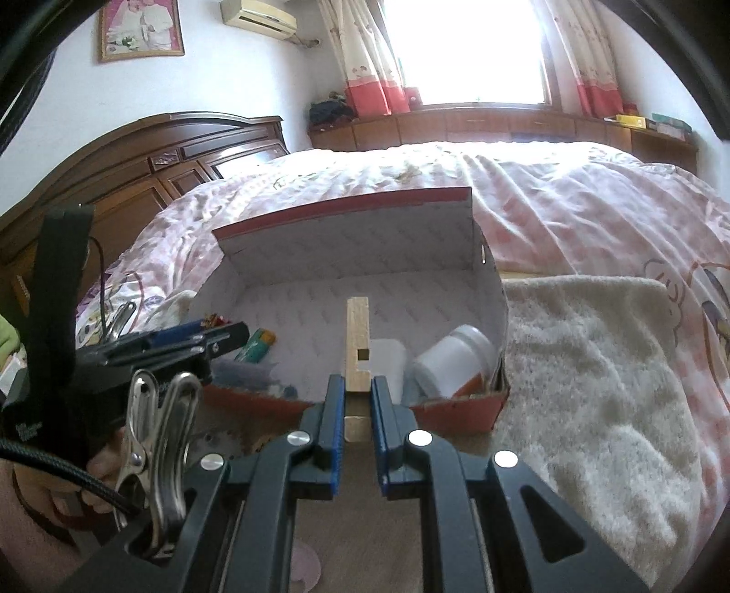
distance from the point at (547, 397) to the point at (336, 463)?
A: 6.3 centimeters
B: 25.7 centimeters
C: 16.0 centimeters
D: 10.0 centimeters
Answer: C
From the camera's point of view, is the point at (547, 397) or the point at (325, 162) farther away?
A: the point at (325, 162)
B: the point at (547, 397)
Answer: A
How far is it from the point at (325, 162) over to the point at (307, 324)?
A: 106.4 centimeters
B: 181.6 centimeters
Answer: A
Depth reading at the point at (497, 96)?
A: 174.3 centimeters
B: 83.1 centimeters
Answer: A
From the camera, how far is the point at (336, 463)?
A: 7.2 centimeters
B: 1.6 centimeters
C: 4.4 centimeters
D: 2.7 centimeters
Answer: A
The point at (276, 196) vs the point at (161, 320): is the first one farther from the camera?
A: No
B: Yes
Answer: B
